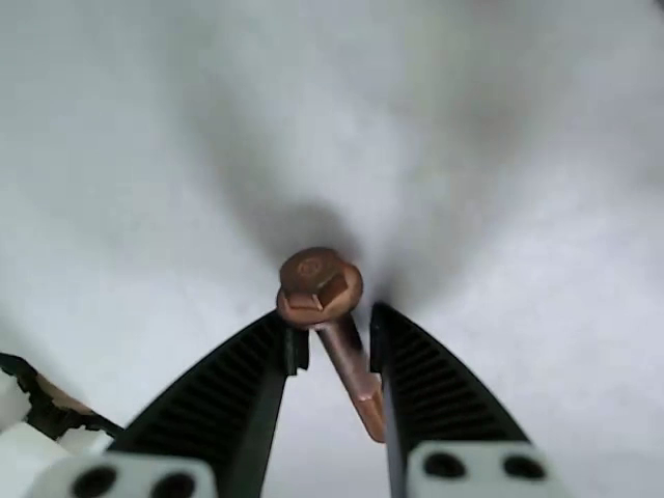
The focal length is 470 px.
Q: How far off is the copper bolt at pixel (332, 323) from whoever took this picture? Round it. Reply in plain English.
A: The z-distance from the camera to the copper bolt at pixel (332, 323) is 12cm.
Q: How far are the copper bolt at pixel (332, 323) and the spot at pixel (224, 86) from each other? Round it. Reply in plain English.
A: The distance separating the copper bolt at pixel (332, 323) and the spot at pixel (224, 86) is roughly 6cm.
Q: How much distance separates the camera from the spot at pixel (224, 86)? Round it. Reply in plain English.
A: From where the picture was taken, the spot at pixel (224, 86) is about 10cm away.
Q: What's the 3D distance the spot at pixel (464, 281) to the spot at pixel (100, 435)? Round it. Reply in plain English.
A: Going straight from the spot at pixel (464, 281) to the spot at pixel (100, 435) covers 21cm.
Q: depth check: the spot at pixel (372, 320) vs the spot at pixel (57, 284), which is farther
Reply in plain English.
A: When the spot at pixel (372, 320) and the spot at pixel (57, 284) are compared by camera distance, the farther is the spot at pixel (57, 284).
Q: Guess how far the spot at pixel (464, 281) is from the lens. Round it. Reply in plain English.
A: Measured from the camera, the spot at pixel (464, 281) is 11cm away.
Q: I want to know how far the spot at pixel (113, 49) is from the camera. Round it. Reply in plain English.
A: The z-distance from the camera to the spot at pixel (113, 49) is 10cm.
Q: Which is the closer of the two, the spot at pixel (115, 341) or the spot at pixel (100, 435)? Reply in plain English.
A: Looking at the spot at pixel (115, 341) and the spot at pixel (100, 435), the camera sits closer to the spot at pixel (115, 341).
